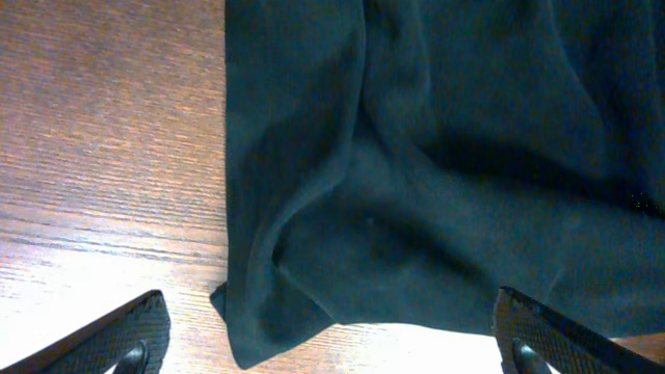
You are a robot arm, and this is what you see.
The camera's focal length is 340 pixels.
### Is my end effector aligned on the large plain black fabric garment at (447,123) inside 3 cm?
nope

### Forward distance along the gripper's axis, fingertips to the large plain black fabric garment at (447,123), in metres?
0.100 m

